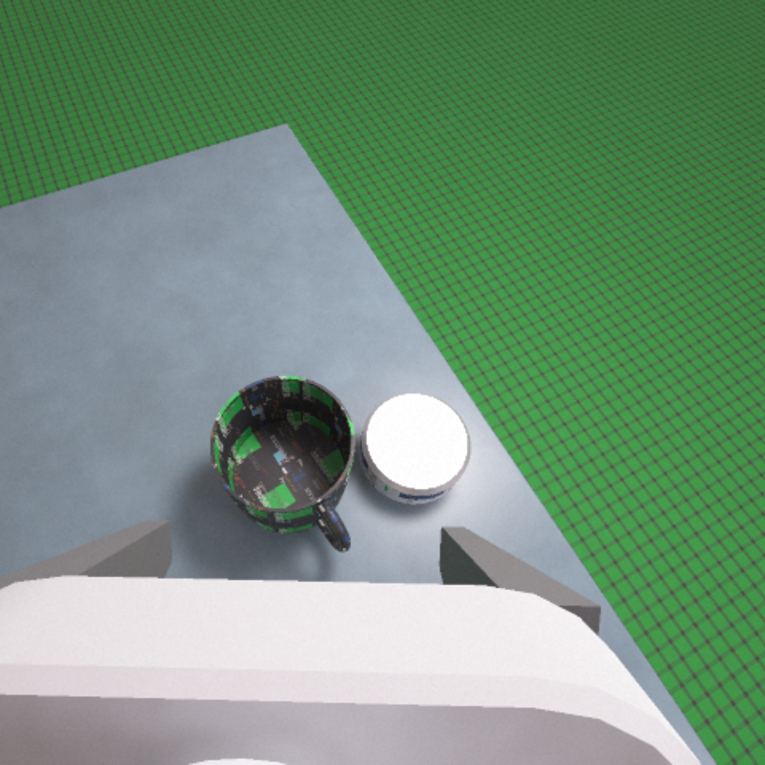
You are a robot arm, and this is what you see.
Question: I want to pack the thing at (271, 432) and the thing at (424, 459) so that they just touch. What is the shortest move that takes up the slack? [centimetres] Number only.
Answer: 1.0

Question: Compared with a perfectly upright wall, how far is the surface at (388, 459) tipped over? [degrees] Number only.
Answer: 90

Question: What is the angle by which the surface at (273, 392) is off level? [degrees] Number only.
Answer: 89

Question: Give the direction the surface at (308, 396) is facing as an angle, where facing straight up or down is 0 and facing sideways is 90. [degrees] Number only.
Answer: 89

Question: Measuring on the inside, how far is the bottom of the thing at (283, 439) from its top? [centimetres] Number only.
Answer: 7.2

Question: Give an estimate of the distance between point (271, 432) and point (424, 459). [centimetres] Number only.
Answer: 12.6

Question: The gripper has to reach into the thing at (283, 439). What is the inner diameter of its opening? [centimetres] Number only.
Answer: 9.2

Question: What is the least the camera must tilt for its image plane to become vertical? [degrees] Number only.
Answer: 62

